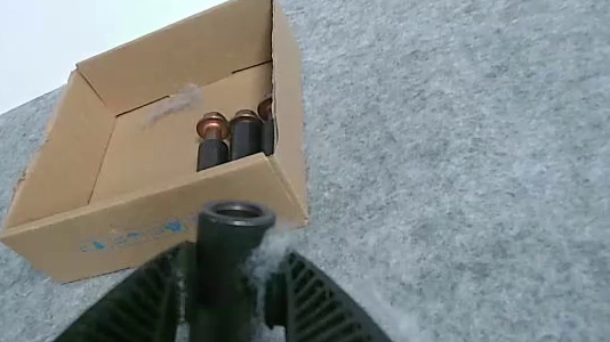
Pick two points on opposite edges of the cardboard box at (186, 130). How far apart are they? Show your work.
Real size ≈ 15.6 cm
Edge pixels: (25, 170), (300, 102)
Size in the image = sqrt((300 - 25)^2 + (170 - 102)^2) = 283 px
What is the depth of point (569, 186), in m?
0.20
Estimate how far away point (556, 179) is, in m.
0.20
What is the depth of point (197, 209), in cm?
23.0
